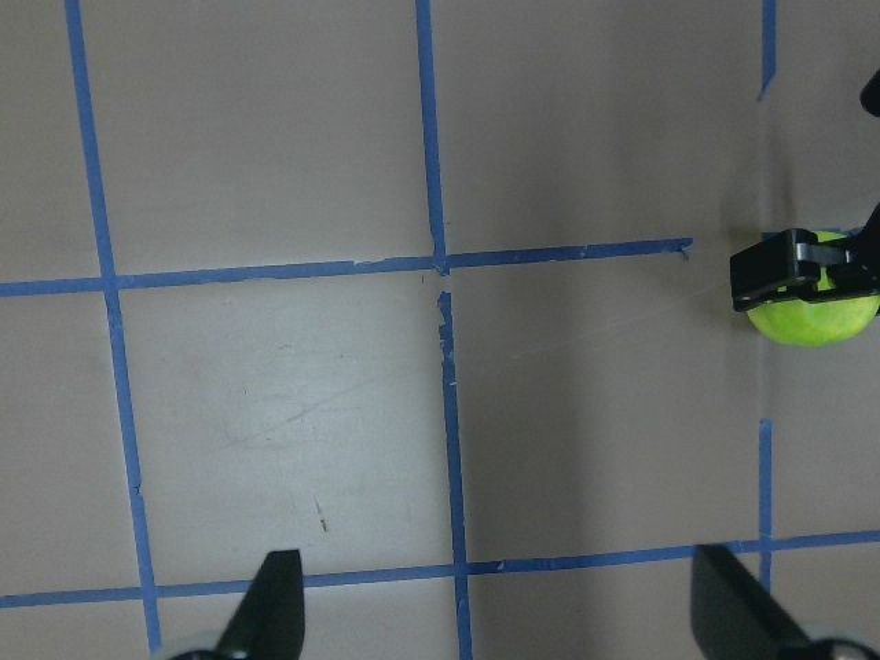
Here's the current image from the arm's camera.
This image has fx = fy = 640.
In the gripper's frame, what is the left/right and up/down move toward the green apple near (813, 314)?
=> right 8.8 inches; up 1.6 inches
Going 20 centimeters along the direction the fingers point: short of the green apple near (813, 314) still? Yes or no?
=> yes
